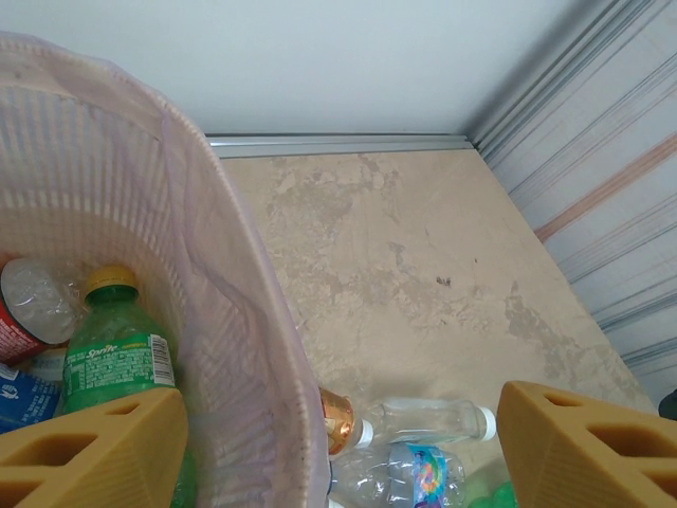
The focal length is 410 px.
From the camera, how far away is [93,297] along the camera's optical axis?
0.881 ft

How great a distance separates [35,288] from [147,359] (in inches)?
3.32

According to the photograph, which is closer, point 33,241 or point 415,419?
point 33,241

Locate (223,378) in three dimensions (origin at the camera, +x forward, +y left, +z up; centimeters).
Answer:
(20.1, 5.4, -6.2)

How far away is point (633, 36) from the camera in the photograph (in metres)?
0.718

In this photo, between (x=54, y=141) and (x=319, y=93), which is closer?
(x=54, y=141)

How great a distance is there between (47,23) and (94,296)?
362mm

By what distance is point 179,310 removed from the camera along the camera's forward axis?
0.802 ft

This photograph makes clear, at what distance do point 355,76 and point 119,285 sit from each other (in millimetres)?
566

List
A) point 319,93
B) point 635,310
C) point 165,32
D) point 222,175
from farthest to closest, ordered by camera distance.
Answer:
point 635,310 → point 319,93 → point 165,32 → point 222,175

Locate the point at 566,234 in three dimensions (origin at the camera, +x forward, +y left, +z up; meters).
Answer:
(0.865, -0.491, 0.036)

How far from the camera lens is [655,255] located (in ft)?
2.447

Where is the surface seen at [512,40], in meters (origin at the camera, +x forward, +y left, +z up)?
(0.797, -0.348, 0.411)

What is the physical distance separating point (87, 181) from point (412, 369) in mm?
440

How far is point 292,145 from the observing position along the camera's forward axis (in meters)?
0.673

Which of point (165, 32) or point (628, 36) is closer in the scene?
point (165, 32)

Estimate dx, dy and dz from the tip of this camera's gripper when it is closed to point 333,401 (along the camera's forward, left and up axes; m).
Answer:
(0.320, 0.001, -0.117)

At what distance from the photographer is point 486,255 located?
0.739 metres

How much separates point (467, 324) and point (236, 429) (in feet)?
1.653

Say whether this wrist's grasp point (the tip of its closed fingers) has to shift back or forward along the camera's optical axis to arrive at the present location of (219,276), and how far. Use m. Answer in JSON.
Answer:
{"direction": "forward", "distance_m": 0.087}

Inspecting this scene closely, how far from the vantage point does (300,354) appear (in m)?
0.155

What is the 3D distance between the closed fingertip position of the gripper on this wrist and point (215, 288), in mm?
110

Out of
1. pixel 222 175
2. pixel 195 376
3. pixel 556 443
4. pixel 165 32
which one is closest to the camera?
pixel 556 443

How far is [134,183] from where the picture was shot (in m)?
0.225

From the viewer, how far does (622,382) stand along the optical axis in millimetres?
717

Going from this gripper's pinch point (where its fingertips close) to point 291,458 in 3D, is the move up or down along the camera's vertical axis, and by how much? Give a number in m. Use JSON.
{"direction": "down", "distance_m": 0.038}

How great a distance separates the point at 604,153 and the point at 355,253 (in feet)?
1.816
